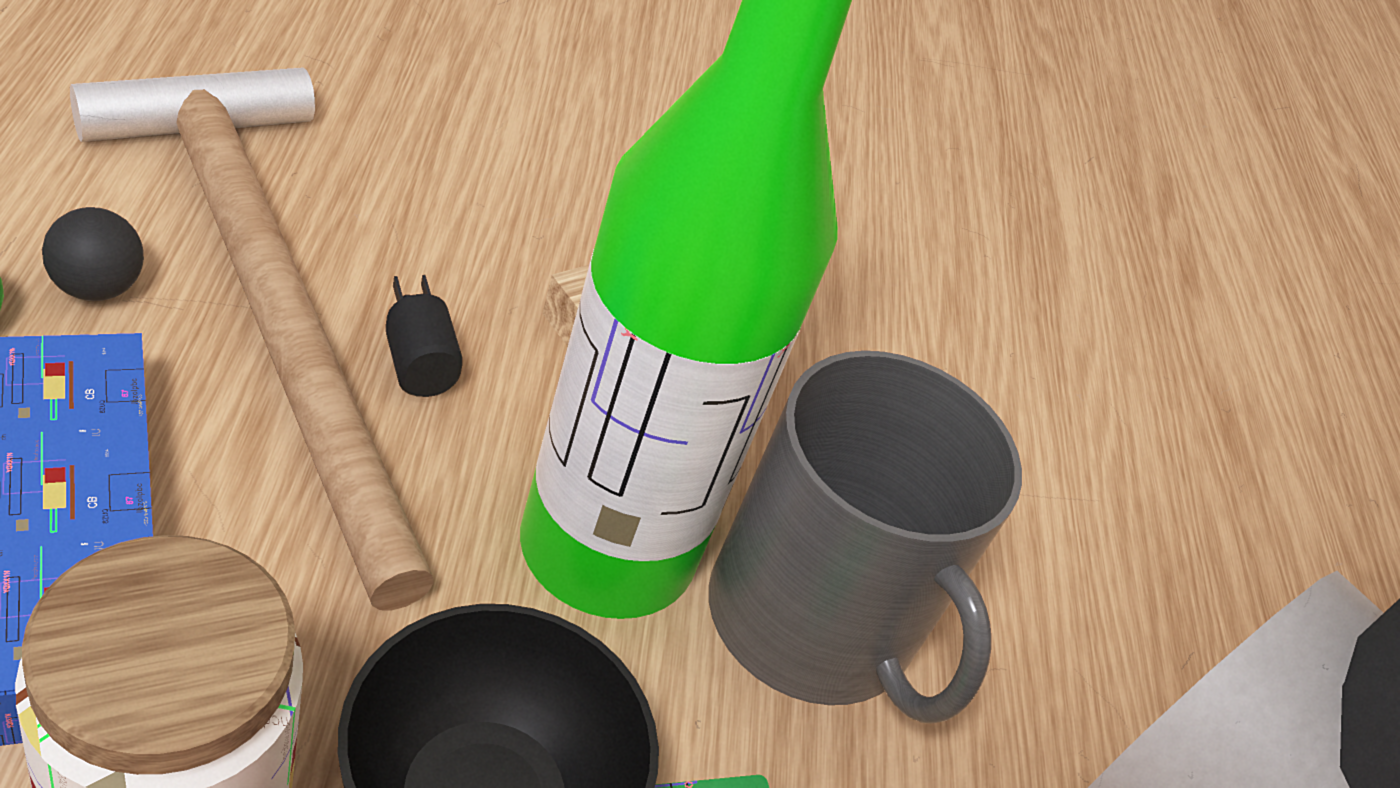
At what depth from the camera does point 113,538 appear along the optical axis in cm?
48.8

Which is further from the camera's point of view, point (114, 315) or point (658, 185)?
point (114, 315)

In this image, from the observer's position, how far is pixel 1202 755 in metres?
0.33

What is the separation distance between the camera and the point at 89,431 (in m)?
0.52

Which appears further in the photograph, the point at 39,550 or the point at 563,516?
the point at 563,516

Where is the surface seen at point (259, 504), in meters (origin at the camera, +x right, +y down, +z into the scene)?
(-0.175, 0.044, 0.553)

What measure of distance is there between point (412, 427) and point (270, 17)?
30.3 cm

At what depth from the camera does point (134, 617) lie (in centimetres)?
37.4

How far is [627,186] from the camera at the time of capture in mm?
437

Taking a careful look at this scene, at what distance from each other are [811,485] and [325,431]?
201 millimetres

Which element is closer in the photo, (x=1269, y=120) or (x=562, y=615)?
(x=562, y=615)

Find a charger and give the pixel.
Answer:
(423, 342)

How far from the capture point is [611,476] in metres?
0.50

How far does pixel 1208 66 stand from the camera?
1.02m

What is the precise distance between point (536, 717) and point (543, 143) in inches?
13.99

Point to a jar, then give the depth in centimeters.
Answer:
(161, 671), 36.5 centimeters

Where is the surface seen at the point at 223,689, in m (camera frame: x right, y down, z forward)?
(-0.125, 0.078, 0.366)

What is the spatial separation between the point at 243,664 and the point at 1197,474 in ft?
1.66

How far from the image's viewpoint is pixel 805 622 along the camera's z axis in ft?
1.72
